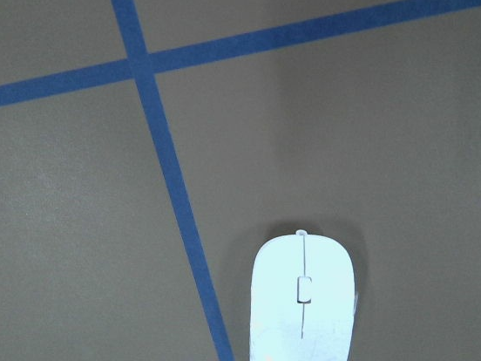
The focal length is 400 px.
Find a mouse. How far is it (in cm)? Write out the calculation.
Pixel: (303, 299)
Endpoints: (251, 295), (355, 295)
Size in the image = 355 - 251 = 104 px
Actual size ≈ 5.7 cm
Distance = focal length · actual size / size in the image = 400 · 5.7 / 104 = 21.9 cm
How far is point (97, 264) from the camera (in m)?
0.24
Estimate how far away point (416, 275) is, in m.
0.24
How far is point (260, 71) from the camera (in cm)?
19.7
